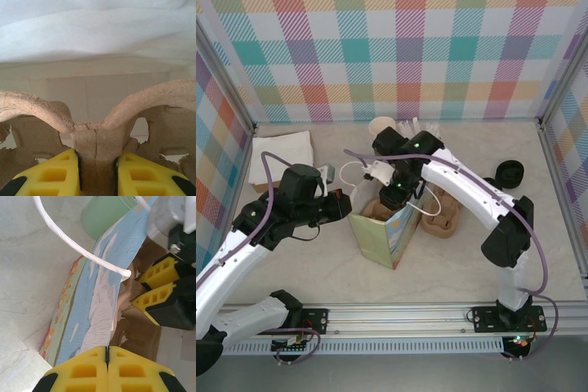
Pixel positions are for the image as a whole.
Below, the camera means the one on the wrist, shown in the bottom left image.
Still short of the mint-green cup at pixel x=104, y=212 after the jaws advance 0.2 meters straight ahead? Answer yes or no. Yes.
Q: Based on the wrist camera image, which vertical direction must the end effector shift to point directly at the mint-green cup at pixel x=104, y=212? Up.
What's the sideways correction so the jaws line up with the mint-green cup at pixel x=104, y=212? Left 0.003 meters.
